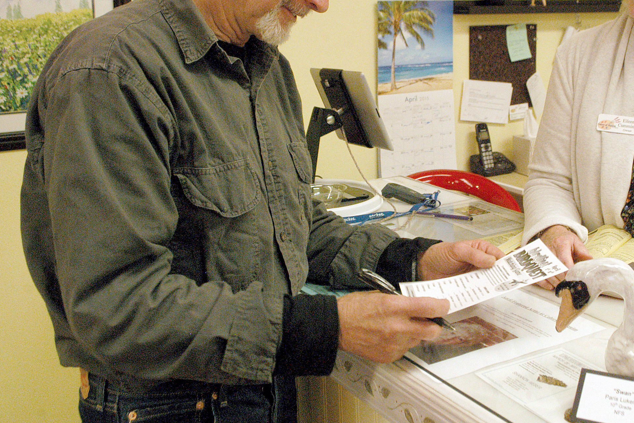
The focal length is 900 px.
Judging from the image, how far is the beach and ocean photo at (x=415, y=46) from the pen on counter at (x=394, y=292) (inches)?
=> 46.6
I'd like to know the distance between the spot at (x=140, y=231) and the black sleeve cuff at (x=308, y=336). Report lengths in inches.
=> 8.6
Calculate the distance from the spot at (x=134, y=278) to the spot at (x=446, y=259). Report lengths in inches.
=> 17.2
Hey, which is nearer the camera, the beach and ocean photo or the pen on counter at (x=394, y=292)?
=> pen on counter
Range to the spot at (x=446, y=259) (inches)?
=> 47.7
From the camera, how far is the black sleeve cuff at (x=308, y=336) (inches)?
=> 39.5
